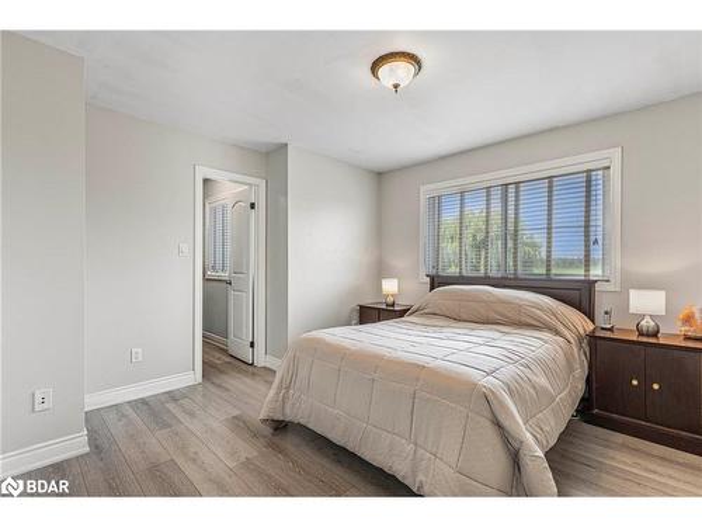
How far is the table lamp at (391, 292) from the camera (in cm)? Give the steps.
Endpoints: (390, 277), (390, 307)
True size ≈ 35.3 cm
Size in the image = 307 − 277 = 30 px
Focal length ≈ 340 px
Depth = focal length × true size / size in the image = 340 × 35.3 / 30 = 400.1 cm
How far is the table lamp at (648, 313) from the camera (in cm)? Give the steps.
Endpoints: (647, 289), (647, 337)
True size ≈ 34.2 cm
Size in the image = 337 − 289 = 48 px
Depth = focal length × true size / size in the image = 340 × 34.2 / 48 = 242.3 cm
